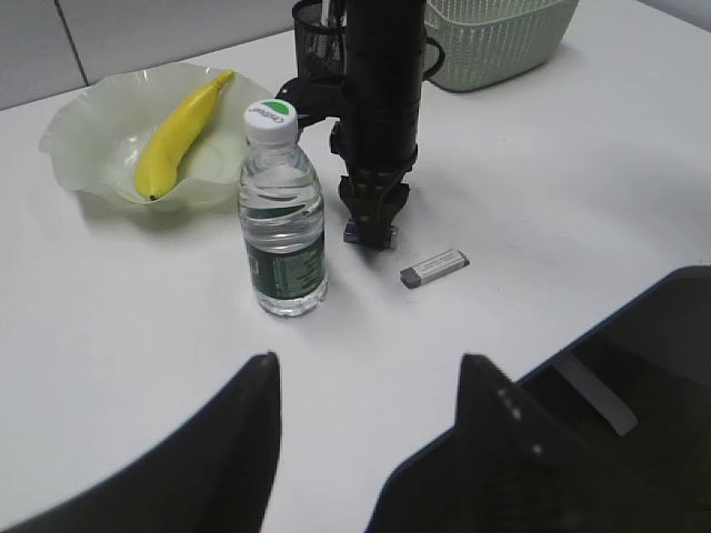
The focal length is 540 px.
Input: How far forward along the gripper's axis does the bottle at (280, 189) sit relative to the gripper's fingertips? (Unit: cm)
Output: Roughly 23.4 cm
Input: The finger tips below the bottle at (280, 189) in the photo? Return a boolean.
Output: True
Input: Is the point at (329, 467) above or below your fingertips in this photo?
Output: Below
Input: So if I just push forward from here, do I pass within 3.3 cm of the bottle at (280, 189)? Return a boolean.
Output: False
